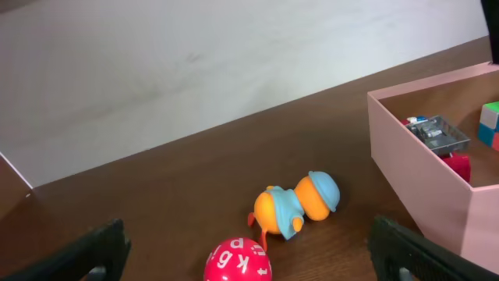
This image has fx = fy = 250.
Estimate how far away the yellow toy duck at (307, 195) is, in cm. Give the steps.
Physical size ≈ 10.0 cm
Edge pixels: (258, 223), (334, 181)
Size in the image = √((334 - 258)² + (223 - 181)²) = 87 px
Depth = focal length × physical size / size in the image = 250 × 10.0 / 87 = 28.7 cm
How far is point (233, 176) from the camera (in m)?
0.431
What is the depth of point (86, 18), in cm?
50.0
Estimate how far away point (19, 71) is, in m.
0.526
